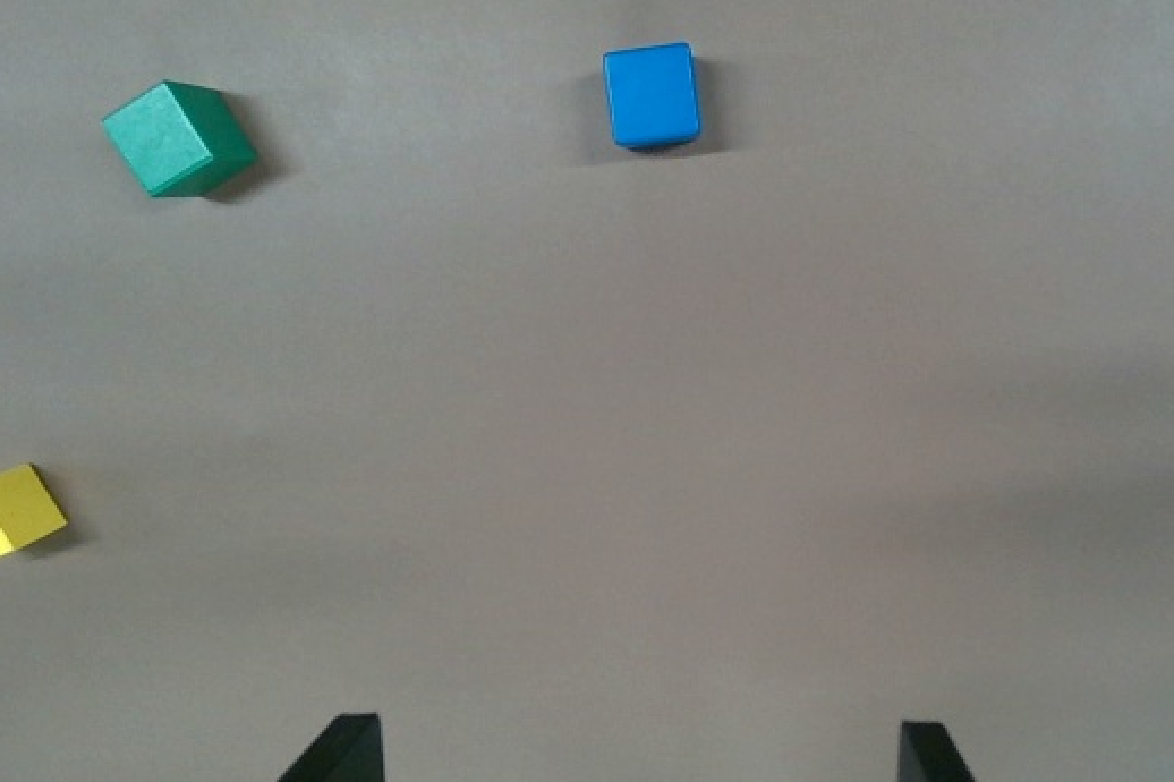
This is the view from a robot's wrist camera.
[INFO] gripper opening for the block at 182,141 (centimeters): 6.6
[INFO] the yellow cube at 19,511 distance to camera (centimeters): 59.1
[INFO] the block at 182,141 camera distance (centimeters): 50.0
